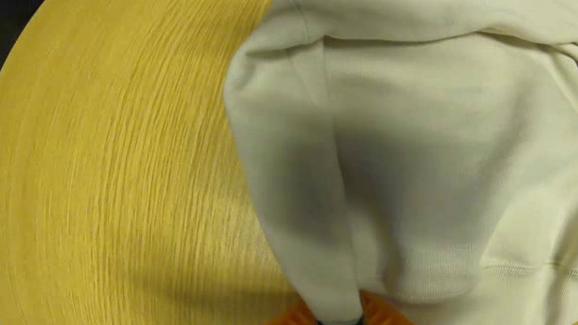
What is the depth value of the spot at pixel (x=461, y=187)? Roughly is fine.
The distance from the camera to the spot at pixel (x=461, y=187) is 140 millimeters.

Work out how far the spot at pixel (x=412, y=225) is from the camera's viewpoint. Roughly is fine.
The camera sees the spot at pixel (x=412, y=225) at a depth of 140 millimeters.

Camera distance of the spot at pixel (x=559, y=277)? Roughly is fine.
The spot at pixel (x=559, y=277) appears at a camera distance of 131 millimeters.

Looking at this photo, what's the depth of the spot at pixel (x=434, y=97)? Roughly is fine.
The estimated depth of the spot at pixel (x=434, y=97) from the camera is 148 millimeters.

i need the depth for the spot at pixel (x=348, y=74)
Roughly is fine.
Measured from the camera, the spot at pixel (x=348, y=74) is 154 millimeters away.

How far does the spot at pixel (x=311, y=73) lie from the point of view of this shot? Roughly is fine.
The spot at pixel (x=311, y=73) has a depth from the camera of 155 millimeters.

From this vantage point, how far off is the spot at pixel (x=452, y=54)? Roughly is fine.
The spot at pixel (x=452, y=54) is at a depth of 148 millimeters.

